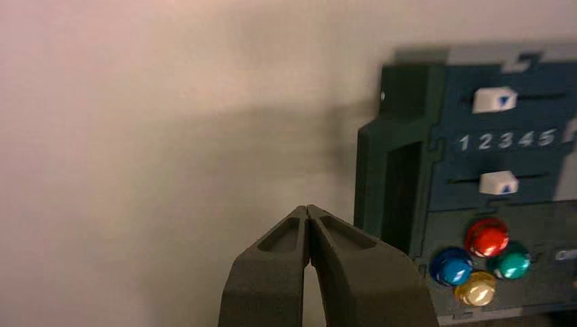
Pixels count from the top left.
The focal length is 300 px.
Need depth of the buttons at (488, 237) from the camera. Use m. The camera is 0.219m from the buttons at (488, 237).
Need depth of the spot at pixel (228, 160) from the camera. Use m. The camera is 0.289m from the spot at pixel (228, 160).
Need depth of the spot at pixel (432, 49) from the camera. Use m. The camera is 0.266m from the spot at pixel (432, 49).
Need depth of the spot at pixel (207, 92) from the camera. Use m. The camera is 0.264m from the spot at pixel (207, 92).
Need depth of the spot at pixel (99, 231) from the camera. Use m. The camera is 0.296m from the spot at pixel (99, 231).
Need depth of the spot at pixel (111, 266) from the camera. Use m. The camera is 0.308m from the spot at pixel (111, 266).
